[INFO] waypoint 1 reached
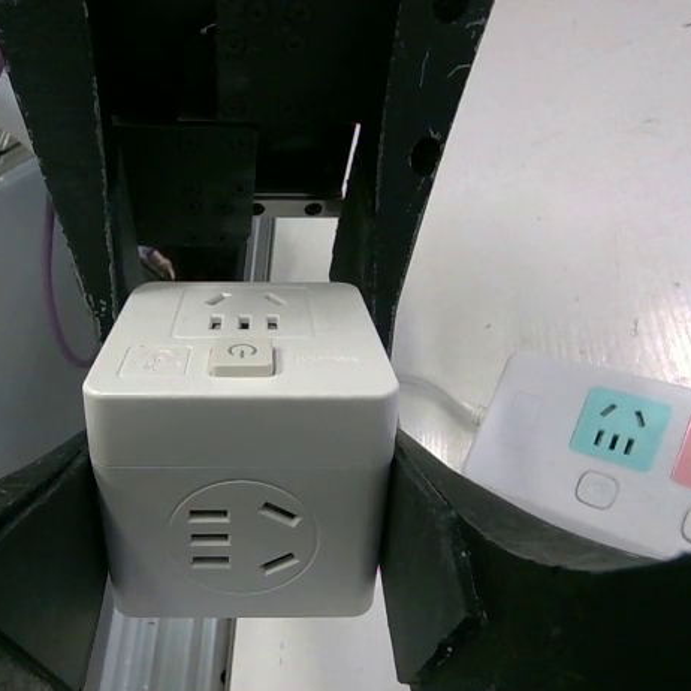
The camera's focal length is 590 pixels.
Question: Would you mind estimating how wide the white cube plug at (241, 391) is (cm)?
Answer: 5.7 cm

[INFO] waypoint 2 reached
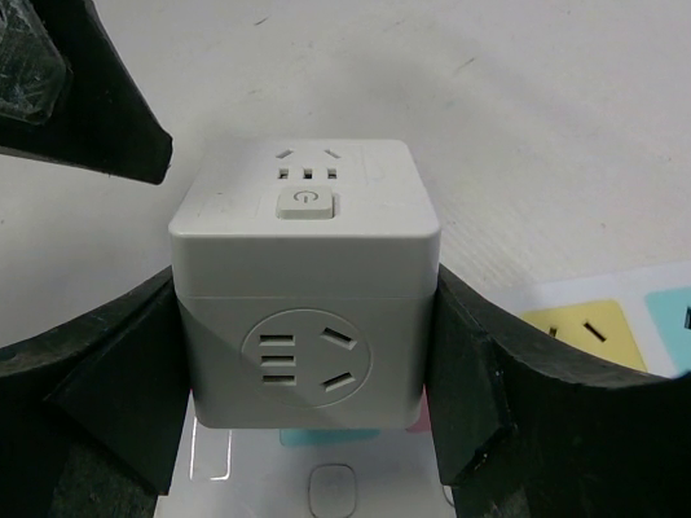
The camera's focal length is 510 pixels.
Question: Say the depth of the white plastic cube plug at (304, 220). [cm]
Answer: 10.9 cm

